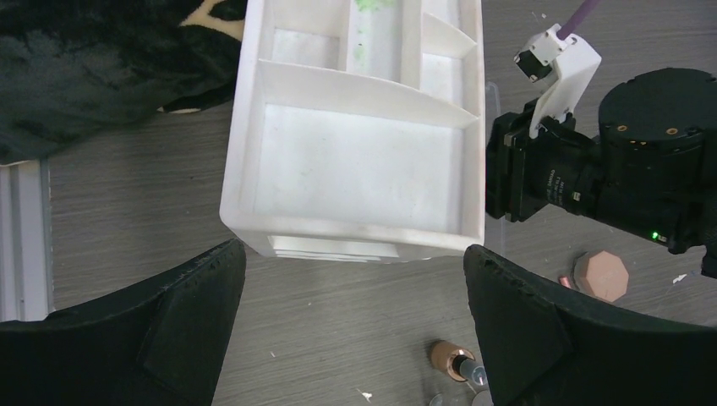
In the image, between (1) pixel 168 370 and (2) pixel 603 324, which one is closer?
(2) pixel 603 324

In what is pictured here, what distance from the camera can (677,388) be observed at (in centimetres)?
5.3

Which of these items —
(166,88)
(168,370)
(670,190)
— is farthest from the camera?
(166,88)

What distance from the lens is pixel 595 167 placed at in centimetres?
26.8

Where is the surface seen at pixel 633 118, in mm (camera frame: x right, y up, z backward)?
(156, 49, -204)

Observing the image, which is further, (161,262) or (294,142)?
(161,262)

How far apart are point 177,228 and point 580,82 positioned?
0.43m

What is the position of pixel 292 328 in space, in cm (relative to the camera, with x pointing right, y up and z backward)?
(-7.7, -14.5, -43.1)

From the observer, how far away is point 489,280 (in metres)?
0.12

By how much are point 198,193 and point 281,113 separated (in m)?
0.23

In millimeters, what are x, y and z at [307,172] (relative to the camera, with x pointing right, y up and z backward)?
(-36, 23, -257)

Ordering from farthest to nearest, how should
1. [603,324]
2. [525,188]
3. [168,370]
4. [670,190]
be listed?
[525,188] > [670,190] > [168,370] > [603,324]

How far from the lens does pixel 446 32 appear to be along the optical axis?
27.7 centimetres

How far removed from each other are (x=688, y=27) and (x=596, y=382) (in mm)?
874

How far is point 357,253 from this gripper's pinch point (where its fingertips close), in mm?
166

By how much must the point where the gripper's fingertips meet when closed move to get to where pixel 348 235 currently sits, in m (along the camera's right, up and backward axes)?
(-0.003, 0.001, -0.060)

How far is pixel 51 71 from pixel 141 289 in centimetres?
32.4

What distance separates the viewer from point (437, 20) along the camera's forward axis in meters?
0.27

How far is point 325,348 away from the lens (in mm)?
434

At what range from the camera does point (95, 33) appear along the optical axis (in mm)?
294

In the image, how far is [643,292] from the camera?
1.732 feet

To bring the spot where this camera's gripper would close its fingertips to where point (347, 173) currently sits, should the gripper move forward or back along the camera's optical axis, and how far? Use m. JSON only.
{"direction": "forward", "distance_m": 0.113}

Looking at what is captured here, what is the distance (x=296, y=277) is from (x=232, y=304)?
1.038 ft

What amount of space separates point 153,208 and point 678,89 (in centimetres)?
48.0

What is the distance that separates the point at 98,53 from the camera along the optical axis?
0.31 metres

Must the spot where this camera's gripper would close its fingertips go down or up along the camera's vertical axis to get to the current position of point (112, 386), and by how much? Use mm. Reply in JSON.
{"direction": "down", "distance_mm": 16}

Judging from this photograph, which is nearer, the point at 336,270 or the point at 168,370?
the point at 168,370
